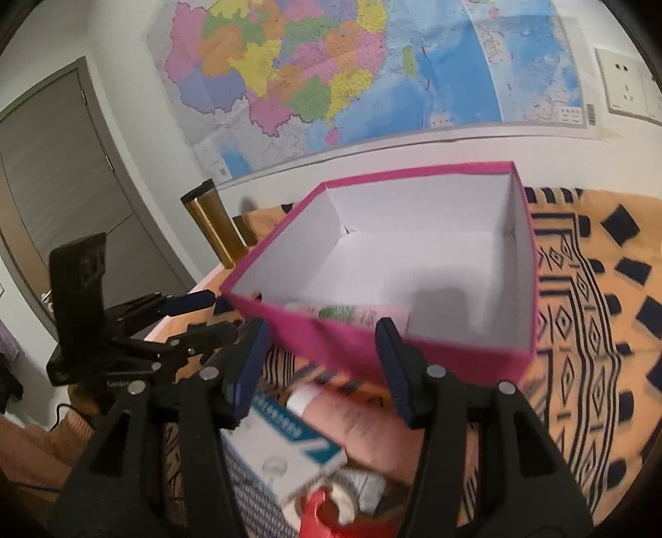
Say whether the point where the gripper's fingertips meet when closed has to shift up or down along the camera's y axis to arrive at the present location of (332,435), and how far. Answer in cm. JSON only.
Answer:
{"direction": "down", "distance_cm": 10.0}

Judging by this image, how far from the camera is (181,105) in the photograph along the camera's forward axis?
0.560m

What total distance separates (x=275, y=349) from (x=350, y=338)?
0.579 ft

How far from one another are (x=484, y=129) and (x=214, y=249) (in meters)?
0.564

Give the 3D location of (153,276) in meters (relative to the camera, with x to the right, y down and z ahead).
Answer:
(-0.964, 0.093, 1.235)

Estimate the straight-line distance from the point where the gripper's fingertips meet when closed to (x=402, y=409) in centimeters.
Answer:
6.5

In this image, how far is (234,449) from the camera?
155 mm

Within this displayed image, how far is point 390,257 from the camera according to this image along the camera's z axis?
35.4cm

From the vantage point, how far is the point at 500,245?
0.272 metres

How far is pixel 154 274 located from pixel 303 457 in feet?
4.746

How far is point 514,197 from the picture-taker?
0.770 feet

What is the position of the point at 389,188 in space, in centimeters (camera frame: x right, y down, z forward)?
(9.6, -10.2, 34.3)

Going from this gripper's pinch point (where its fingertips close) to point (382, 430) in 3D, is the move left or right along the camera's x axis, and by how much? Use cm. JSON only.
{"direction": "right", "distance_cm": 4.4}

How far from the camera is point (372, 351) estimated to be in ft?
0.537

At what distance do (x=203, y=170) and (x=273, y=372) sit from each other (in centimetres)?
66.9

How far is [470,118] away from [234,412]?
1.236ft

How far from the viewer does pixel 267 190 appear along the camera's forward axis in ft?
1.963

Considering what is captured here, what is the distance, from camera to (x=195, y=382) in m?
0.068

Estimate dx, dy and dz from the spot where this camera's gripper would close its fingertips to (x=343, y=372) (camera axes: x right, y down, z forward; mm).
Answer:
(21, 77, 110)

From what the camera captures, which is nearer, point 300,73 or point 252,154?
point 300,73

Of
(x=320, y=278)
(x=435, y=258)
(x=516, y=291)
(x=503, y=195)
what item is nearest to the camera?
(x=516, y=291)

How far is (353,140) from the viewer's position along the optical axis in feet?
1.273

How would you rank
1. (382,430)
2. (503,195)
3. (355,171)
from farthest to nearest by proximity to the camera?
1. (355,171)
2. (503,195)
3. (382,430)

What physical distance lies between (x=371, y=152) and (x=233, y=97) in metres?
0.333

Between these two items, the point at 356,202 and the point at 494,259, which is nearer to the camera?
the point at 494,259

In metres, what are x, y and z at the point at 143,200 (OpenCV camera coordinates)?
(-1.004, -0.339, 1.161)
